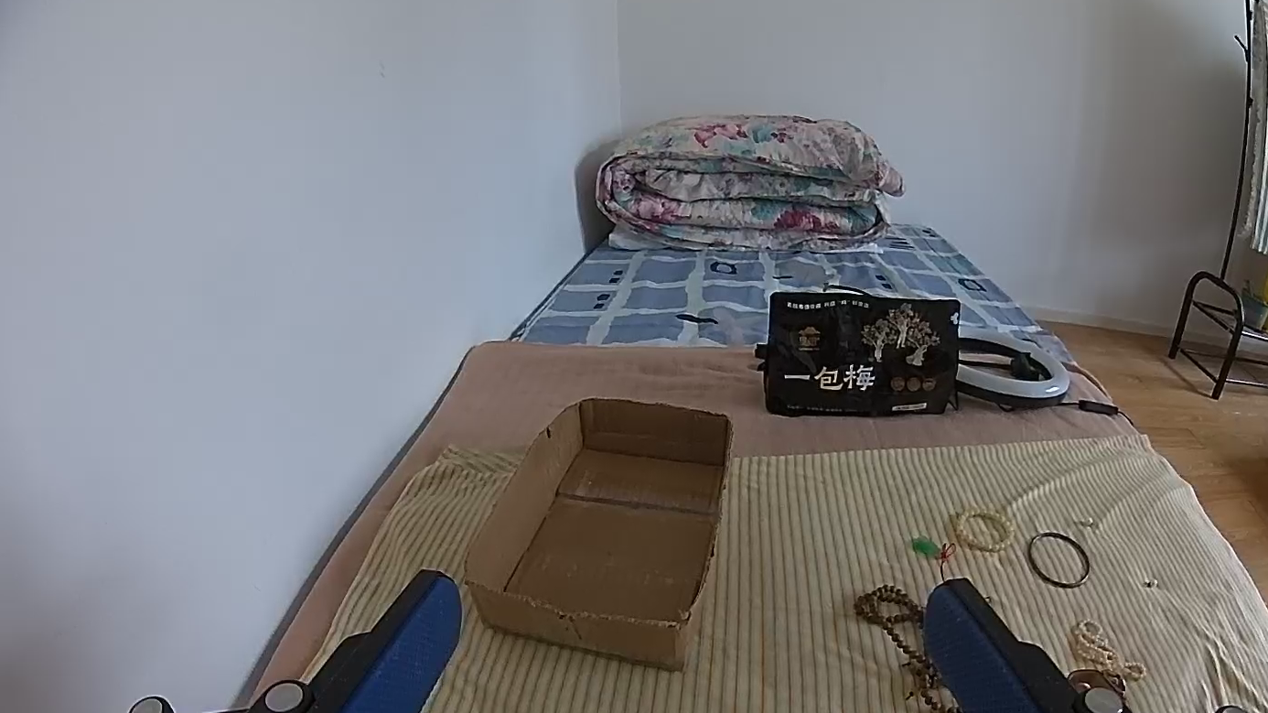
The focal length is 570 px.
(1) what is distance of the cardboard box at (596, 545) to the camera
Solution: Around 48.0 centimetres.
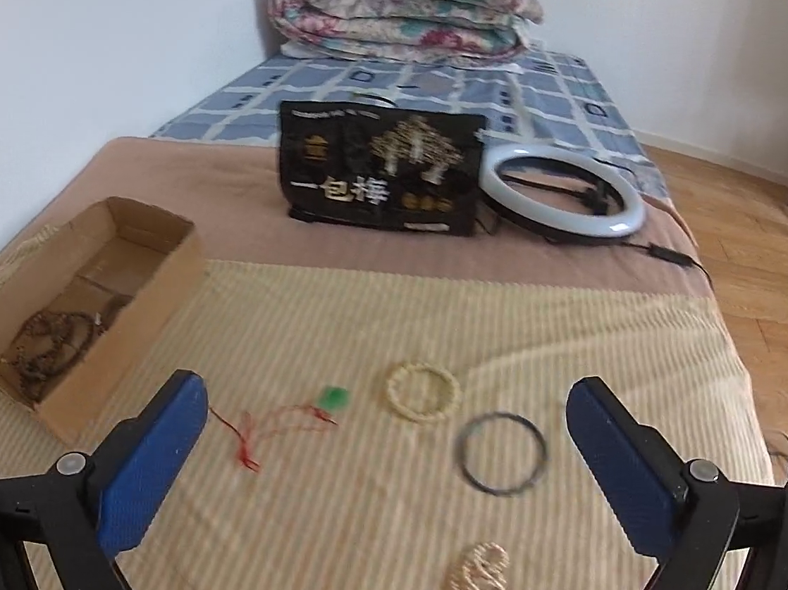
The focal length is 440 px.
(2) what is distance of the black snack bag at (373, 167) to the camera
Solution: Around 47.9 centimetres.
